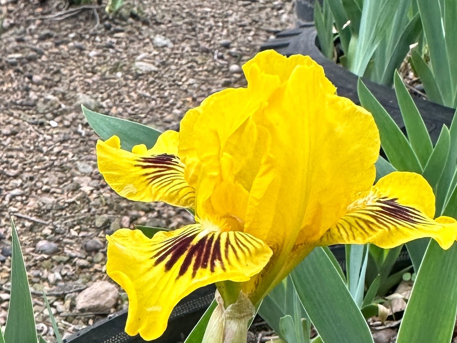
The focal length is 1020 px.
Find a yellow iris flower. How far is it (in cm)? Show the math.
Position in the image: (261, 192)
Edge pixels: (108, 238), (422, 177)
Size in the image = sqrt((422 - 108)^2 + (238 - 177)^2) = 320 px
Actual size ≈ 7.5 cm
Distance = focal length * actual size / size in the image = 1020 * 7.5 / 320 = 23.9 cm
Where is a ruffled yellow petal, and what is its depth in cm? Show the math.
Position in the image: (278, 156)
Edge pixels: (250, 293), (302, 57)
Size in the image = sqrt((302 - 250)^2 + (293 - 57)^2) = 242 px
Actual size ≈ 5.6 cm
Distance = focal length * actual size / size in the image = 1020 * 5.6 / 242 = 23.6 cm
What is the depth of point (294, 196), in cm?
23.6
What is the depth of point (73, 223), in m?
0.536
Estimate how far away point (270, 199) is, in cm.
23.5
